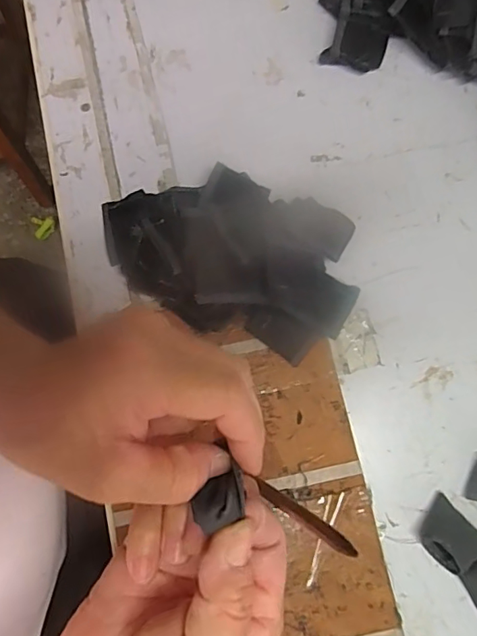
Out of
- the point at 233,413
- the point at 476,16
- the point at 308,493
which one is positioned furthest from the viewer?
the point at 476,16

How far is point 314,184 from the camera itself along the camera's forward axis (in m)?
0.418

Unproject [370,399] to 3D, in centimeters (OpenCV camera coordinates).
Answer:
(9.9, 6.1, 39.4)

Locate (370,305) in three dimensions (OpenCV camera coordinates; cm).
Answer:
(10.3, -1.1, 40.6)

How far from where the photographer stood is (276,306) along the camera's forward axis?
14.40 inches

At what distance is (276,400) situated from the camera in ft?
1.226

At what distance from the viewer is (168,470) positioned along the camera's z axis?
0.605ft

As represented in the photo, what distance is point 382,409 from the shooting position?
394mm

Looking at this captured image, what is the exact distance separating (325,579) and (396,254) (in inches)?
9.67

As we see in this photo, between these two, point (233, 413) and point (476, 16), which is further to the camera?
point (476, 16)

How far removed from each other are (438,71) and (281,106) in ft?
0.480

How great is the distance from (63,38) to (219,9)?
141 mm

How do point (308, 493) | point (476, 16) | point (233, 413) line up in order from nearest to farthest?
1. point (233, 413)
2. point (308, 493)
3. point (476, 16)

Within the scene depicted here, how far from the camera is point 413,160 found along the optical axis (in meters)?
0.433

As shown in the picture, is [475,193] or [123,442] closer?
[123,442]

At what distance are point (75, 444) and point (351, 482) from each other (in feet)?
0.816

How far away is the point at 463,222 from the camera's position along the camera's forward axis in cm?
42.8

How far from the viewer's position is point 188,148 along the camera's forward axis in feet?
1.333

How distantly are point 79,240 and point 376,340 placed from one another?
247 mm

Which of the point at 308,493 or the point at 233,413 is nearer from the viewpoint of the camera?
the point at 233,413

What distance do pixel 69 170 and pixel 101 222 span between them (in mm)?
54

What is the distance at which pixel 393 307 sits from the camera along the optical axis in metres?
0.408

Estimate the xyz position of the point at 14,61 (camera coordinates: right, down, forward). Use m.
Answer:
(-0.507, -0.583, 1.068)
